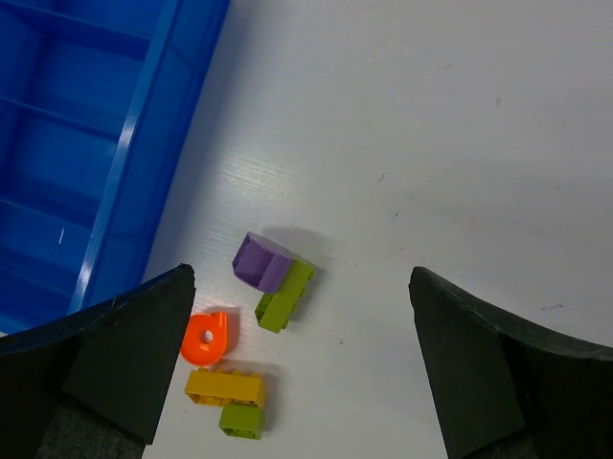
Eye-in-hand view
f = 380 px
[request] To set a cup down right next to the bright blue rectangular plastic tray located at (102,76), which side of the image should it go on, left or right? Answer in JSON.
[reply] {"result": "left"}
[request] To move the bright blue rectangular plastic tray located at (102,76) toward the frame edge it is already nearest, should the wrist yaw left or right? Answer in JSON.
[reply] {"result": "right"}
